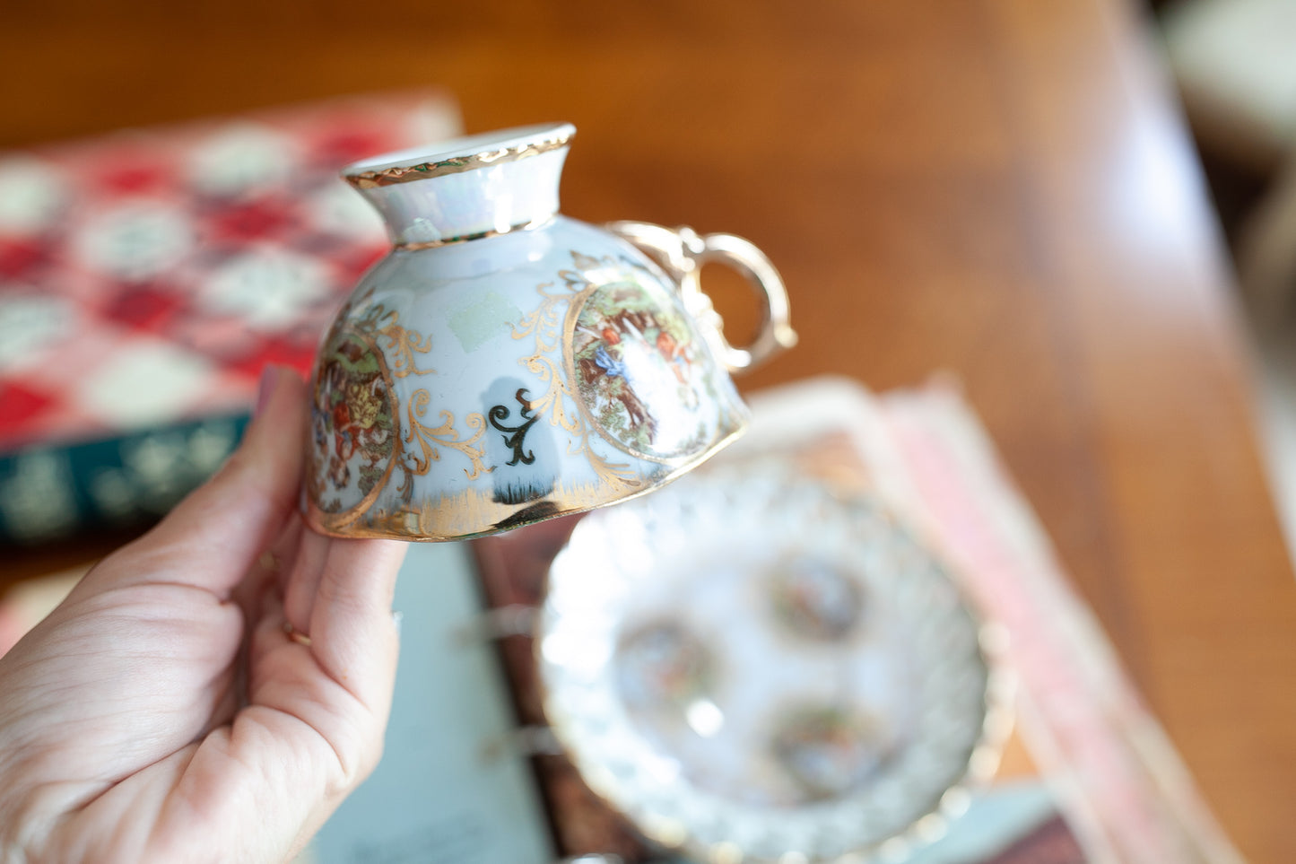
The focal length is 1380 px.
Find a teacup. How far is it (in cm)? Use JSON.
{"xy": [518, 349], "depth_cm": 26.8}
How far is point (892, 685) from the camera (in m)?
0.38
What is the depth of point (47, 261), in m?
0.51
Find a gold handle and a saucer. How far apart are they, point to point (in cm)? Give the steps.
Gold handle: at (700, 305), depth ~ 31.9 cm
Saucer: at (770, 674), depth ~ 38.7 cm
Offset in the image plane ~ 9.9 cm
Depth offset = 38.7 - 31.9 = 6.8 cm
Total distance = sqrt(offset in the image plane**2 + depth offset**2) = sqrt(9.9**2 + 6.8**2) = 12.0 cm
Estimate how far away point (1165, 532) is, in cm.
44.0
